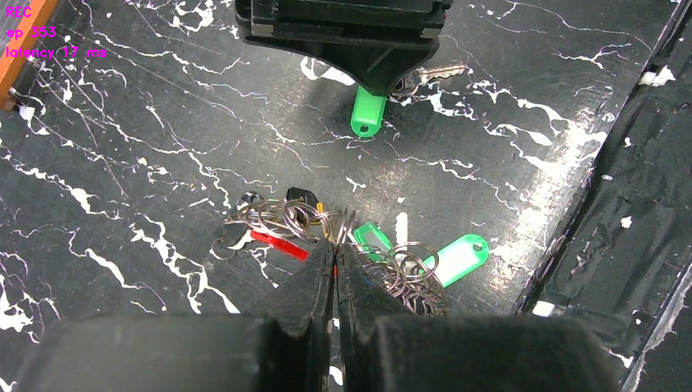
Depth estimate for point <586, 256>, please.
23.4 centimetres.
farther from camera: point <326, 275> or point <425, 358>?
Point <326, 275>.
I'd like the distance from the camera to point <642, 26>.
24.1 centimetres.
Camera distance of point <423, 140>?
26.2 centimetres.
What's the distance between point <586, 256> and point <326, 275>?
20.7 centimetres.
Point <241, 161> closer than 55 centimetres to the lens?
Yes.
